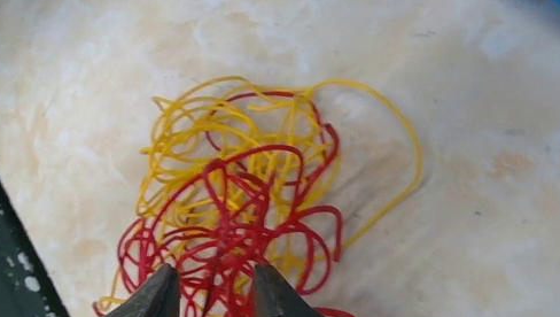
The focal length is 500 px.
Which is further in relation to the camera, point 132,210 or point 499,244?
point 132,210

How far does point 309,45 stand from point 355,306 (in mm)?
131

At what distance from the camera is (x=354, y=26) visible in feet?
0.835

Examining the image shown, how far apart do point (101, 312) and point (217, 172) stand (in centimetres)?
9.9

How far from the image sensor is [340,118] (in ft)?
0.790

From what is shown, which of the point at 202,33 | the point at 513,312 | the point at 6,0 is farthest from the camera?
the point at 6,0

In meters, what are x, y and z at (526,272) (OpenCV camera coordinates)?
(0.093, 0.044, 0.194)

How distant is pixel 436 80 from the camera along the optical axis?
23.1 cm

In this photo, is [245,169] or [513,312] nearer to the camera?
[513,312]

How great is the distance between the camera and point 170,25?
29.7 centimetres

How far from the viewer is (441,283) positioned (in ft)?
0.665

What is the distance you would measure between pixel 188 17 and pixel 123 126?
7.4 centimetres

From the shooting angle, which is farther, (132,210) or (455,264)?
(132,210)

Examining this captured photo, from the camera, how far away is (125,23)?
312 millimetres

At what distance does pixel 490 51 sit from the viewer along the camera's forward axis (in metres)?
0.228

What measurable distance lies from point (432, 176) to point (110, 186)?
171 millimetres

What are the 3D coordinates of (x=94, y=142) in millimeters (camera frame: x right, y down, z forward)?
(-111, -9, 290)

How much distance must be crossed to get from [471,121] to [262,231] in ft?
0.330

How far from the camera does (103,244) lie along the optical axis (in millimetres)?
265

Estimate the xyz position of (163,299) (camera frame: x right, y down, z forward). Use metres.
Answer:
(-0.026, 0.032, 0.107)

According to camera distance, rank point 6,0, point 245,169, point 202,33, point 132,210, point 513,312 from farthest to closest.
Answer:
point 6,0
point 202,33
point 132,210
point 245,169
point 513,312

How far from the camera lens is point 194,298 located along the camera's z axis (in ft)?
0.759

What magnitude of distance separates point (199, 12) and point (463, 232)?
18.8 cm
